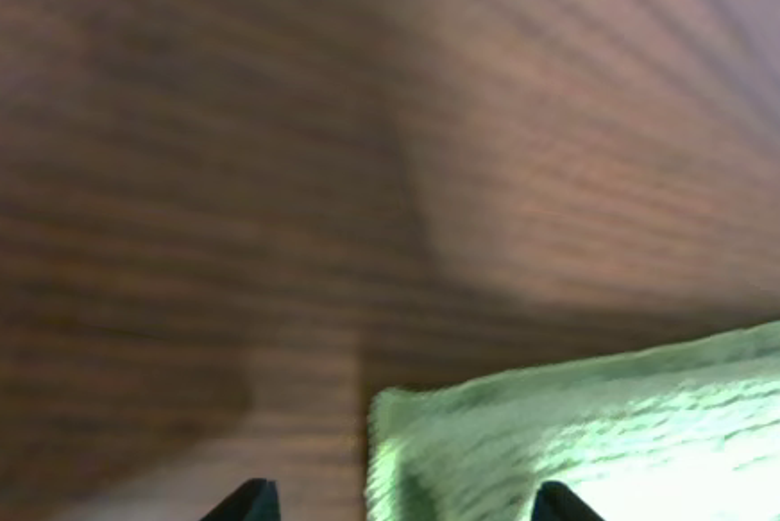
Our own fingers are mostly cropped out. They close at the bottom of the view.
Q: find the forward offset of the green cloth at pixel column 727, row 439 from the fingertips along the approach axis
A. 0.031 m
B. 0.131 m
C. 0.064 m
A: C
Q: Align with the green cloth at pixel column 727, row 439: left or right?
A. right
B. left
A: A
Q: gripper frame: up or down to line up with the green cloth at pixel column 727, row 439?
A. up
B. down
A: B
